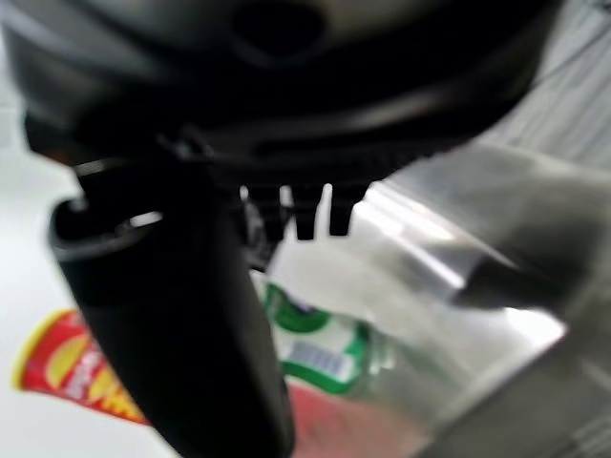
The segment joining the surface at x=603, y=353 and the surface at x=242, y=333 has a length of 207 millimeters.
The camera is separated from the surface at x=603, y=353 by 161 millimeters.
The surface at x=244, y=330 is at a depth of 83 millimeters.
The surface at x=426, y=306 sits 197 millimeters from the camera.
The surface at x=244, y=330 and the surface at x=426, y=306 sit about 153 millimeters from each other.
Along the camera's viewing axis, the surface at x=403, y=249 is 209 millimeters out.
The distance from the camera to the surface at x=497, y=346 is 178 millimeters.
